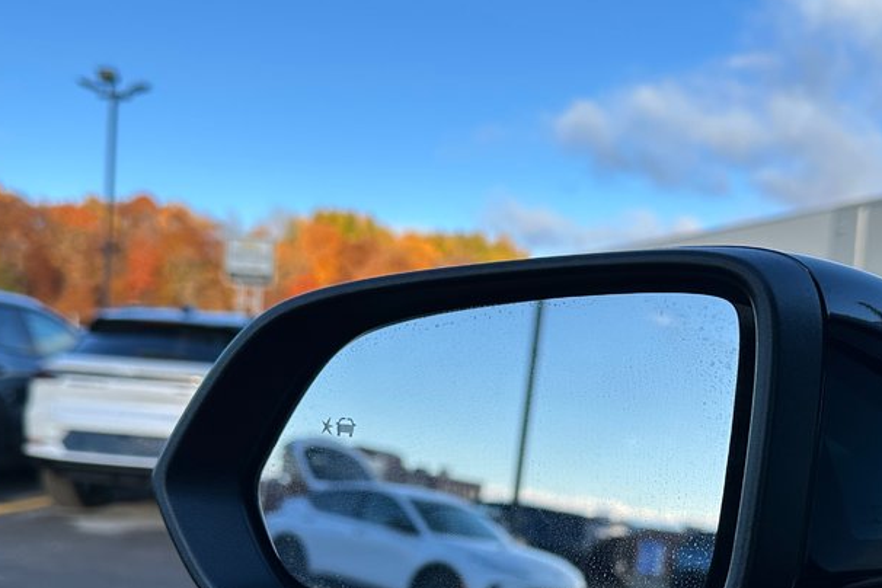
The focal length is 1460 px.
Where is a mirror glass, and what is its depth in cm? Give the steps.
Position in the image: (518, 472)
Endpoints: (264, 517), (729, 435)
Size in the image = √((729 − 264)² + (517 − 435)²) = 472 px
True size ≈ 15.8 cm
Distance from the camera = focal length × true size ÷ size in the image = 1460 × 15.8 ÷ 472 = 48.9 cm
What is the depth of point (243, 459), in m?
0.553
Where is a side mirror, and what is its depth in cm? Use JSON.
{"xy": [603, 476], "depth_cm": 45.9}
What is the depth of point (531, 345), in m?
0.490
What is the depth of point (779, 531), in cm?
40.4
